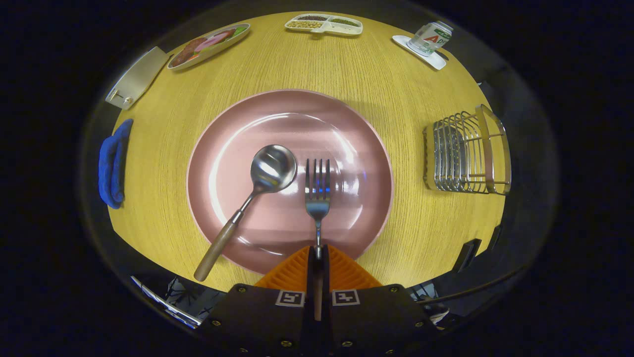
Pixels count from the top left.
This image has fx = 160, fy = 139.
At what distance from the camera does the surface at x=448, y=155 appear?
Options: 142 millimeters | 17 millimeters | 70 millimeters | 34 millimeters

142 millimeters

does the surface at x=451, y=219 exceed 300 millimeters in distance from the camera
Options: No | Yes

No

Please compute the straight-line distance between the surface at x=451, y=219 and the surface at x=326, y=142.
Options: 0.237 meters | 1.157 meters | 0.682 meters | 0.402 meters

0.237 meters

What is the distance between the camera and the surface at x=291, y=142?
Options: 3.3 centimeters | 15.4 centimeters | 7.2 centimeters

15.4 centimeters

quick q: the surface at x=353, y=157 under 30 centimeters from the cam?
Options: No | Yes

Yes

